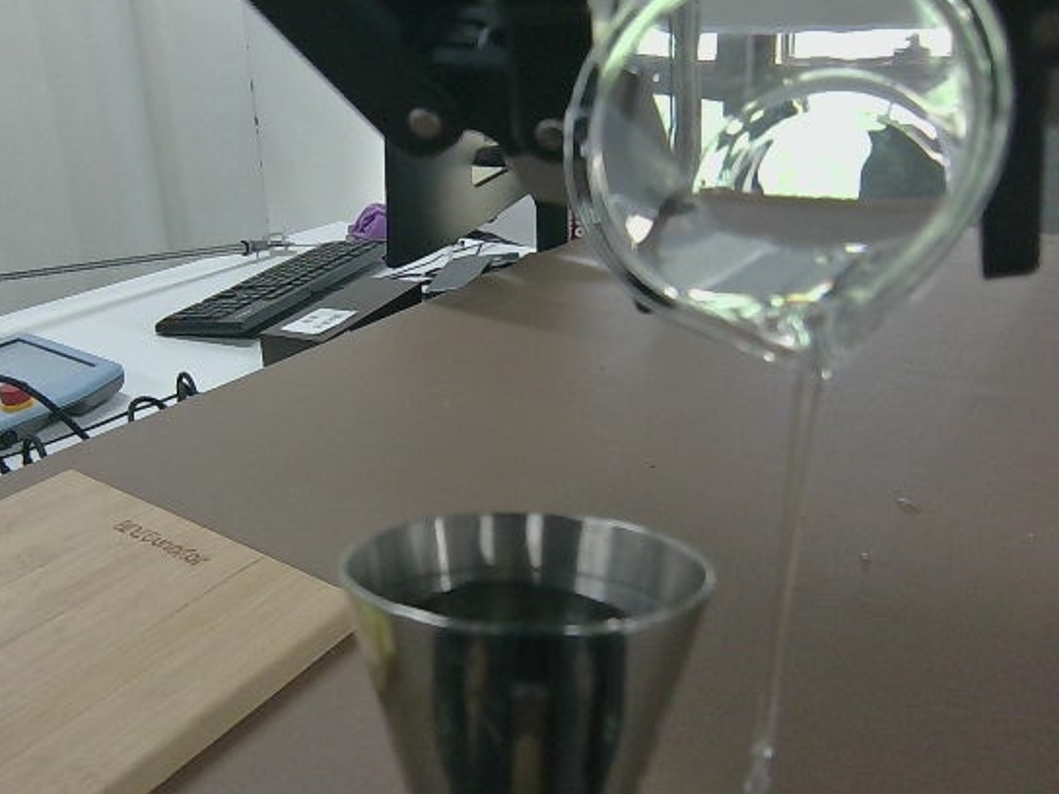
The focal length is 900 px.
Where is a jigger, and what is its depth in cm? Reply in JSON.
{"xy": [525, 639], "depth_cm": 9.5}
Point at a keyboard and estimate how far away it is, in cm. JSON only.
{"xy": [267, 296], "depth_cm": 121.0}
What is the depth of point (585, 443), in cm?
60.4
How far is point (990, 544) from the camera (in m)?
0.472
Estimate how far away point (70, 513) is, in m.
0.508
